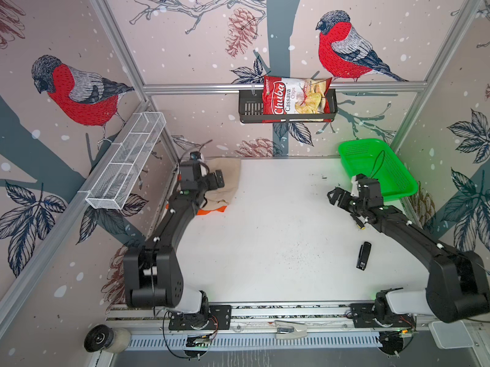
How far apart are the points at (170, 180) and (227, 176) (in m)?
0.341
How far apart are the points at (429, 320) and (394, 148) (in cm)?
78.2
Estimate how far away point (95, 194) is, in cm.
66.5
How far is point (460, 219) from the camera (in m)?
0.798
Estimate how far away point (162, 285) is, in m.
0.435
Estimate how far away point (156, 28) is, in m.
0.791
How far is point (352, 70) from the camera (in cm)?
91.7
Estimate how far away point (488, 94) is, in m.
0.680
